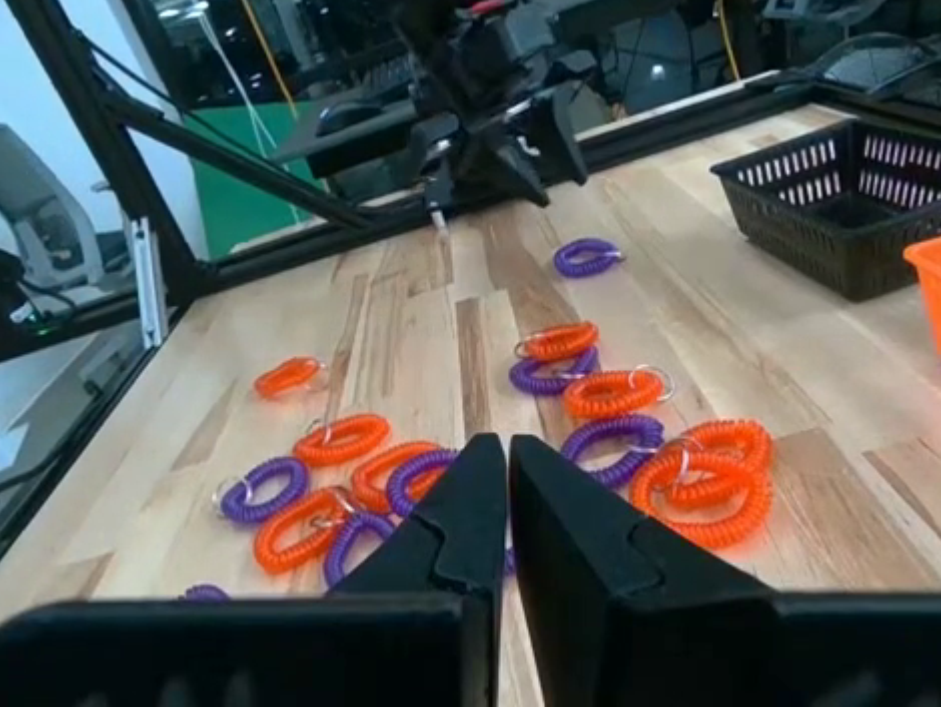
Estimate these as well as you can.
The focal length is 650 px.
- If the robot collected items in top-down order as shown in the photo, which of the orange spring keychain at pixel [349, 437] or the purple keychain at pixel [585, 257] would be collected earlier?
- the purple keychain
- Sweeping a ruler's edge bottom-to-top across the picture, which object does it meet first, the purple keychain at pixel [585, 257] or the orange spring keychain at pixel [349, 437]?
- the orange spring keychain
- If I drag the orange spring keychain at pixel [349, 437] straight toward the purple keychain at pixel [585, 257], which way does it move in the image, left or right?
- right
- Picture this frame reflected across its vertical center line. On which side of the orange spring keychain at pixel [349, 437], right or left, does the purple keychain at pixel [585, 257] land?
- left
